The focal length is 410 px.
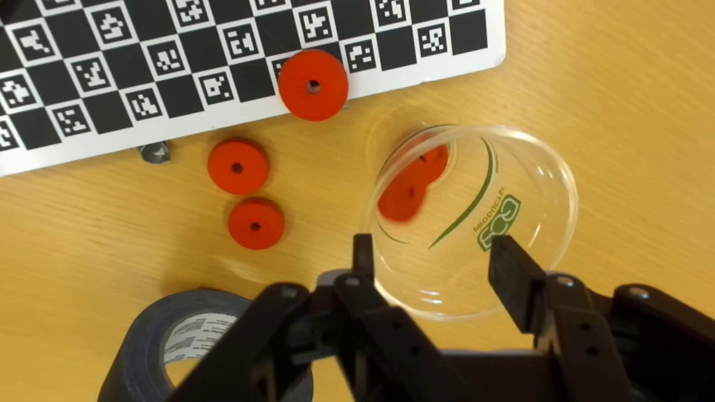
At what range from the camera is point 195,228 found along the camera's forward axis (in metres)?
0.280

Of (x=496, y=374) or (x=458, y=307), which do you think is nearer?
(x=496, y=374)

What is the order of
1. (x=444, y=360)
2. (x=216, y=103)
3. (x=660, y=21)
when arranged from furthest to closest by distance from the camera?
(x=660, y=21) → (x=216, y=103) → (x=444, y=360)

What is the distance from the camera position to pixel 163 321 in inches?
9.95

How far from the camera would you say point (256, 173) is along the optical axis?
0.839ft

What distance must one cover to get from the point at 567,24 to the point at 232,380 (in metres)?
0.264

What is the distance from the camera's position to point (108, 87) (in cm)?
21.7

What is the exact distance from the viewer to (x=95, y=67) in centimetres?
21.3

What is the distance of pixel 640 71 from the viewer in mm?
263

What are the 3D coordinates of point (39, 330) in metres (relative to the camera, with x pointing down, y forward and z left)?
(0.094, 0.304, 0.237)

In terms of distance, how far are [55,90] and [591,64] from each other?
0.310 meters

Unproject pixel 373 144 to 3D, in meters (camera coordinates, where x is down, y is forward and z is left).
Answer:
(-0.038, 0.266, -0.009)

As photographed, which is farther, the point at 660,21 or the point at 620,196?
the point at 620,196

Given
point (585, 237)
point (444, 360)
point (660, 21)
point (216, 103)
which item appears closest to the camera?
point (444, 360)

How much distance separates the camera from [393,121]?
0.855ft

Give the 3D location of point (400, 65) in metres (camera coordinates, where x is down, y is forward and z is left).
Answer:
(-0.076, 0.226, -0.023)

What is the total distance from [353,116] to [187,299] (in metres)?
0.166

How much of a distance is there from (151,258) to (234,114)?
0.130m

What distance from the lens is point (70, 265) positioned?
28.3 cm

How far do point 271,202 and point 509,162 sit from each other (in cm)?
16.5

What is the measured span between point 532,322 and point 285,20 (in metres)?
0.181

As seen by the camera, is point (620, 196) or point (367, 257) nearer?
point (367, 257)

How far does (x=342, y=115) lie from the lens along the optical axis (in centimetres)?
25.6
